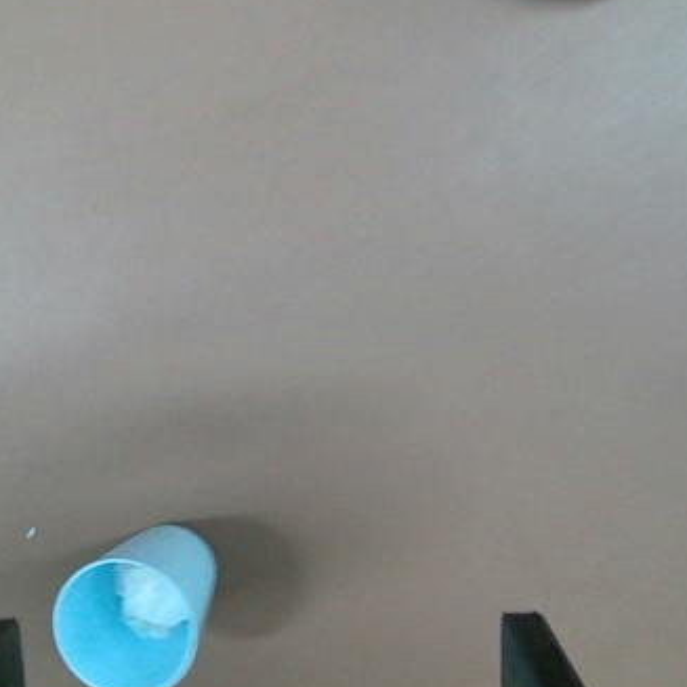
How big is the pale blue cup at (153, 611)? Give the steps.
Actual span ≈ 9.0 cm
Opposite edges: (68, 664), (215, 573)
Span in pixels = √((215 - 68)² + (664 - 573)²) = 173 px
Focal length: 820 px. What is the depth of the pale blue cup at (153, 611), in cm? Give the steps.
Distance from the camera = focal length · actual span / span in pixels = 820 · 9.0 / 173 = 42.7 cm
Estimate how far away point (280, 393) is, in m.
0.47
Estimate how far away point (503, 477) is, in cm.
46.2
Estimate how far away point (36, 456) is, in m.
0.49
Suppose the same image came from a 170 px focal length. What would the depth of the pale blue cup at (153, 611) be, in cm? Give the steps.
Distance from the camera = focal length · actual span / span in pixels = 170 · 9.0 / 173 = 8.8 cm
